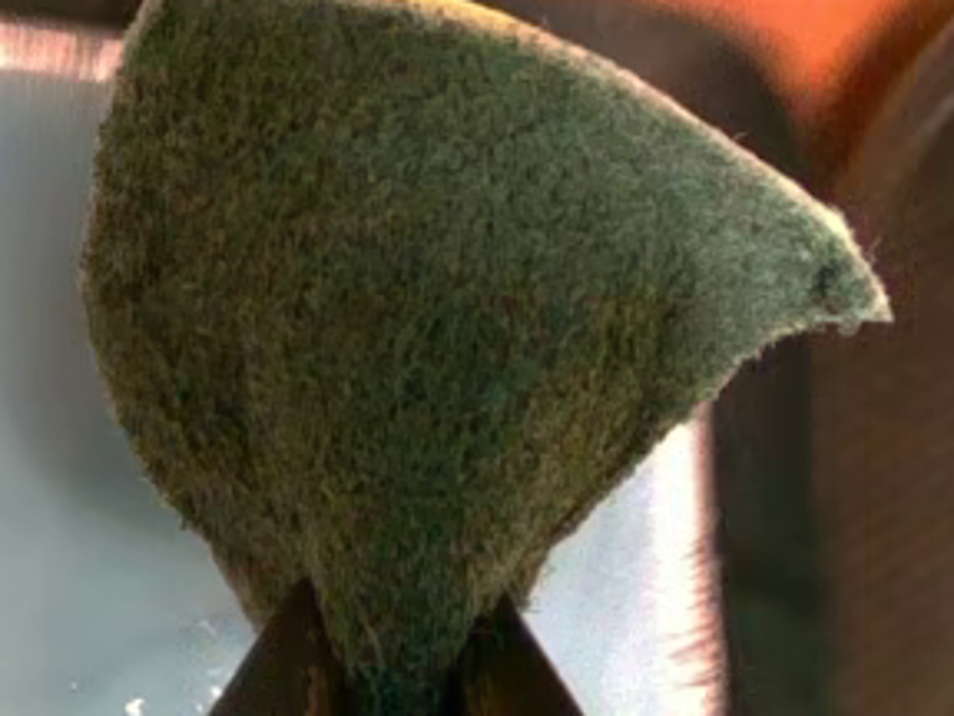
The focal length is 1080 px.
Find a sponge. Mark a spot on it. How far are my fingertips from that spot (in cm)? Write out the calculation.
Where the fingertips would meet: at (385, 638), depth: about 9.5 cm
Sponge: at (442, 260), depth: about 8.6 cm
Forward = object depth - fingertip depth = 8.6 - 9.5 = -0.9 cm
Right of the fingertips: about 0.5 cm
Down from the fingertips: about -3.4 cm
Total distance = sqrt(forward^2 + right^2 + down^2) = sqrt((-0.9)^2 + 0.5^2 + (-3.4)^2) = 3.6 cm
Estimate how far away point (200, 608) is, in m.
0.186
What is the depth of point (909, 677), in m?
0.214
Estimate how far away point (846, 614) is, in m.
0.213
